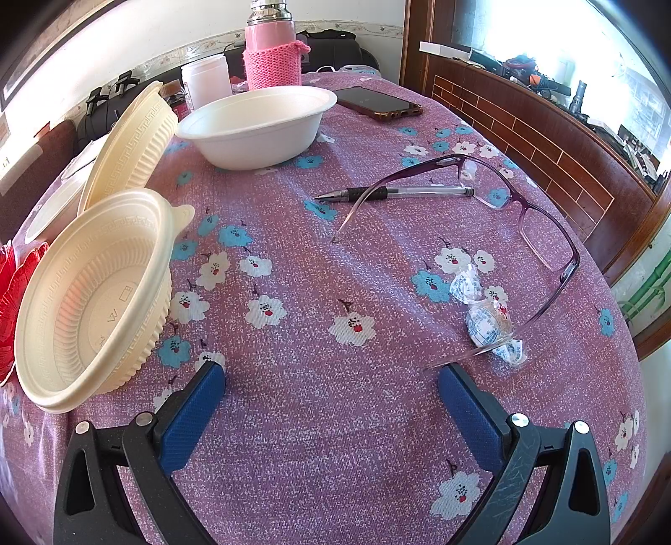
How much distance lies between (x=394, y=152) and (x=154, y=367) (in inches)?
10.38

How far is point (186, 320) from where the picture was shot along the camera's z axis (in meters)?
0.126

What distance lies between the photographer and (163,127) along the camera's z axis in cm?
13.7

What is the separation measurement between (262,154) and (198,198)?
64 mm

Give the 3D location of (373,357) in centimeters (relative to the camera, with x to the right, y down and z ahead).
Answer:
(2.0, 3.2, 11.6)

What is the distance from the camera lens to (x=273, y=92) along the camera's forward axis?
0.218m

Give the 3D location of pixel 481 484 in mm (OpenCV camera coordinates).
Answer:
(69, 90, 77)

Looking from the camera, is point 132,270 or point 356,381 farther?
point 132,270

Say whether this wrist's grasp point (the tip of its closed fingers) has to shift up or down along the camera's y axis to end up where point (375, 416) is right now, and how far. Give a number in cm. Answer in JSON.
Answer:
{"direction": "down", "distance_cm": 1.9}

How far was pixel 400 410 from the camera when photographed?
4.00 inches

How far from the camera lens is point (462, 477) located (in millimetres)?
81

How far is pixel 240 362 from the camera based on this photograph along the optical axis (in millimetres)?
115

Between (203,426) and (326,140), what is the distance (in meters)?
0.260

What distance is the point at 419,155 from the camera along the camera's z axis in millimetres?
226

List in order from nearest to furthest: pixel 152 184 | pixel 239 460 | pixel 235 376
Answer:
pixel 239 460 < pixel 235 376 < pixel 152 184

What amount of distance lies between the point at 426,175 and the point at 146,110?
23.3 centimetres

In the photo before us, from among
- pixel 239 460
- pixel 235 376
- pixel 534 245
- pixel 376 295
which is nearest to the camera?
pixel 239 460

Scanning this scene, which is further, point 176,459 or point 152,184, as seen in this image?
point 152,184

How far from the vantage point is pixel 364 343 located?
12.0 cm

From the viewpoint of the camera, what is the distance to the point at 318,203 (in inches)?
6.90

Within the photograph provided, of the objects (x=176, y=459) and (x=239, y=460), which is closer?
(x=176, y=459)

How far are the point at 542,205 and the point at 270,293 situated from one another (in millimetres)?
229

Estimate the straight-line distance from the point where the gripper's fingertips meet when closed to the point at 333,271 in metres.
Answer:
0.048

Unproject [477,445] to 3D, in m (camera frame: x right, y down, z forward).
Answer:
(0.051, 0.054, 0.066)

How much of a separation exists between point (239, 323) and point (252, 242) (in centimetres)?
5.5

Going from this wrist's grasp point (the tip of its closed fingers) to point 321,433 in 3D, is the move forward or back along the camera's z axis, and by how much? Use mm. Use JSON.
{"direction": "back", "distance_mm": 32}

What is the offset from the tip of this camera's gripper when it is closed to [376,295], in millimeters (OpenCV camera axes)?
(23, -33, 5)
